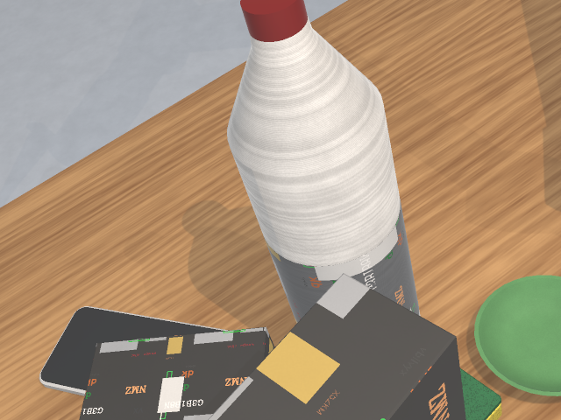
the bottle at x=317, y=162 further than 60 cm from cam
nope

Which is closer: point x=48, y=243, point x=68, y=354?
Pretty sure it's point x=68, y=354.

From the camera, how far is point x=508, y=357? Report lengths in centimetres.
Looks like 55.8 cm.

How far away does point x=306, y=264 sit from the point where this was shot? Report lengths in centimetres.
Approximately 46.1 cm.

